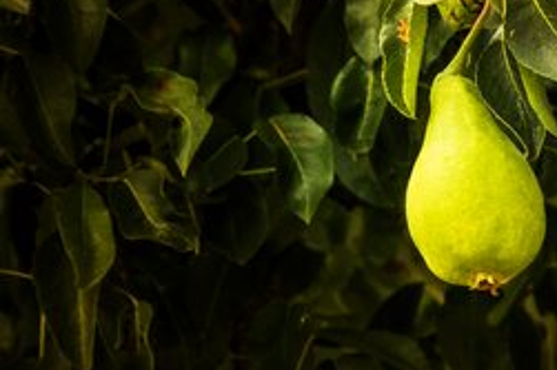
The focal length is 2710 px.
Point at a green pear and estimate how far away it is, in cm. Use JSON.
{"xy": [471, 193], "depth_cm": 103.5}
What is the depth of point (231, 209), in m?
1.390
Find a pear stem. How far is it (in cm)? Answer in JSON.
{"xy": [467, 43], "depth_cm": 109.9}
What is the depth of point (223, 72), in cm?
147.3
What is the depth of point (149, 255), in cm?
145.3
